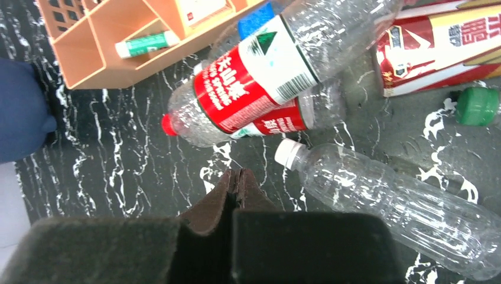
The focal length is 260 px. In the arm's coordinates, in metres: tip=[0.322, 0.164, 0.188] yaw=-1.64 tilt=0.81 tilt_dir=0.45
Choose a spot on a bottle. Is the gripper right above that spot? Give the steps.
Bottle: pixel (306, 44)
Going straight down, the gripper lands at: (308, 132)
Gap right in the image ≈ 0.024 m
Gap up in the image ≈ 0.079 m
Image right, in the arm's axes = (cos(yaw), sin(yaw)) = (cos(-1.64), sin(-1.64)) = (-0.069, -0.998)
Image up, in the arm's axes = (-sin(yaw), cos(yaw)) = (0.998, -0.069)
Move = gap right × image right + gap up × image up = 0.024 × (-0.069, -0.998) + 0.079 × (0.998, -0.069) = (0.077, -0.029) m
New position = tip + move = (0.322, 0.164) + (0.077, -0.029) = (0.399, 0.135) m
Distance to move = √(0.077² + (-0.029)²) = 0.082 m
Lined up (within 0.02 m)? 0.082 ≥ 0.02, so no
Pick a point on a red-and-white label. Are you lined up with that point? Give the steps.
Red-and-white label: pixel (262, 74)
Going straight down, the gripper lands at: (308, 132)
Gap right in the image ≈ -0.009 m
Gap up in the image ≈ 0.060 m
Image right, in the arm's axes = (cos(yaw), sin(yaw)) = (cos(-1.64), sin(-1.64)) = (-0.069, -0.998)
Image up, in the arm's axes = (-sin(yaw), cos(yaw)) = (0.998, -0.069)
Move = gap right × image right + gap up × image up = -0.009 × (-0.069, -0.998) + 0.060 × (0.998, -0.069) = (0.061, 0.005) m
New position = tip + move = (0.322, 0.164) + (0.061, 0.005) = (0.383, 0.169) m
Distance to move = √(0.061² + 0.005²) = 0.061 m
Lined up (within 0.02 m)? 0.061 ≥ 0.02, so no
